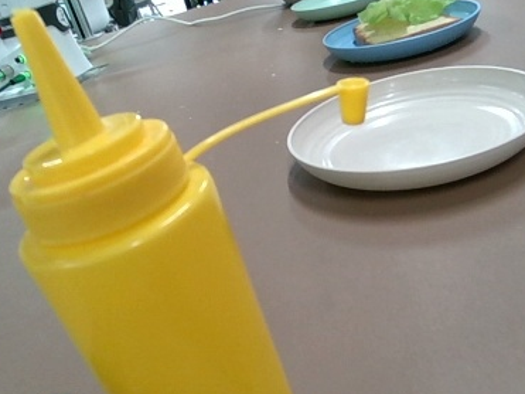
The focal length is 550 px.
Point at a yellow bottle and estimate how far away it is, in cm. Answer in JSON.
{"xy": [129, 251], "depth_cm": 10.9}
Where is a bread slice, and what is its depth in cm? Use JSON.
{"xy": [388, 31], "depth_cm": 66.2}
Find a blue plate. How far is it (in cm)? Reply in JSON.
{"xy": [344, 53], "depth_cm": 66.2}
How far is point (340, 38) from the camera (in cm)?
73.6
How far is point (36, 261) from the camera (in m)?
0.11
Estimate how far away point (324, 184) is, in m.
0.41
